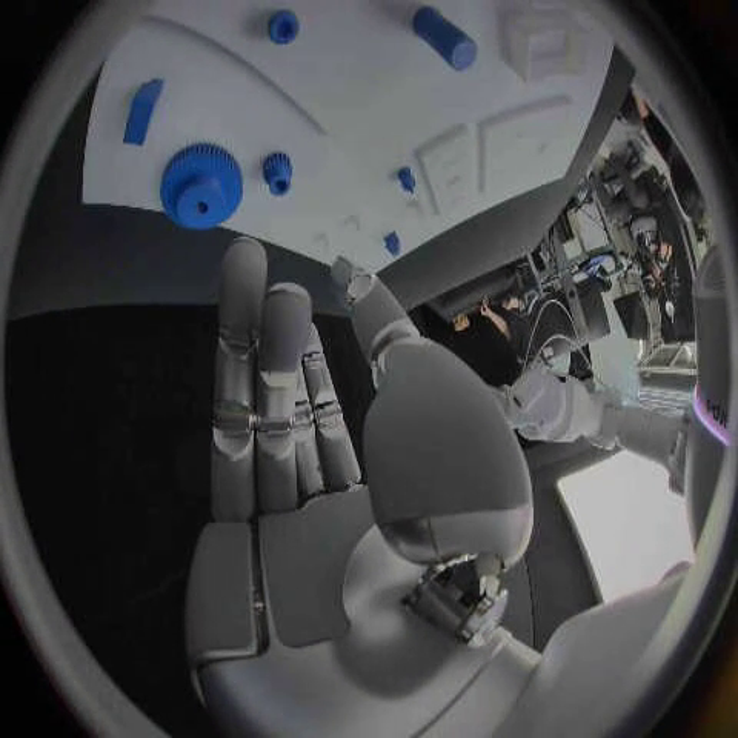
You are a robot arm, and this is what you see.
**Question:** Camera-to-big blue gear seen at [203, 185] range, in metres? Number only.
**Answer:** 0.087

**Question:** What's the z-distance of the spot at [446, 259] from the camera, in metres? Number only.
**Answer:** 0.412

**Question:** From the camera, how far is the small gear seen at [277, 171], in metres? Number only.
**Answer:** 0.107

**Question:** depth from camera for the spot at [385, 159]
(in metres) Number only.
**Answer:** 0.146

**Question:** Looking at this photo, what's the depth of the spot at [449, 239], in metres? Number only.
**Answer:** 0.329

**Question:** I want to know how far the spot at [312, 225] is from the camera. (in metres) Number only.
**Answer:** 0.200

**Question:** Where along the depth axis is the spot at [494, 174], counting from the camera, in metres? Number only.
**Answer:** 0.176

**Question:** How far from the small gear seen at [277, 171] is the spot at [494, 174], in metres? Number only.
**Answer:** 0.238

